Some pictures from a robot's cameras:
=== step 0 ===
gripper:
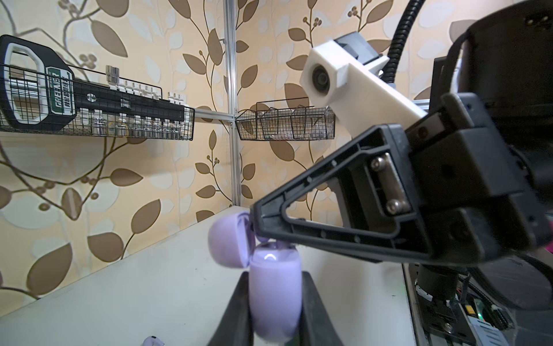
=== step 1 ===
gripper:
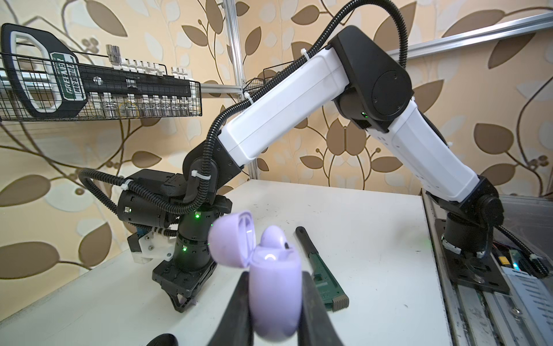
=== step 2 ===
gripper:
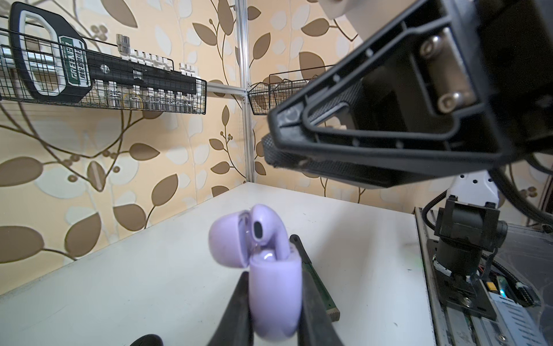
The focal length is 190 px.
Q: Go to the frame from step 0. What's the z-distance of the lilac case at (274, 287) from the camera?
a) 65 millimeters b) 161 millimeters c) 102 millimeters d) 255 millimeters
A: a
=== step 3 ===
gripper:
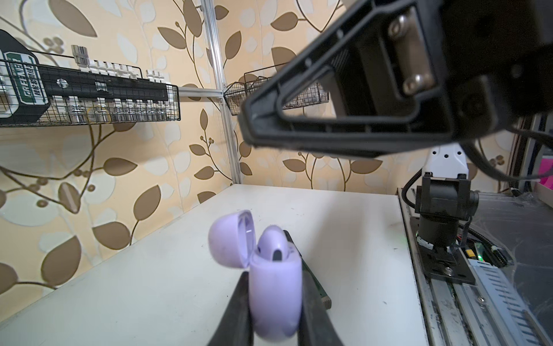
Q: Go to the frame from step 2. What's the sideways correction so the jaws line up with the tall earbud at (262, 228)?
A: left: 4 millimeters
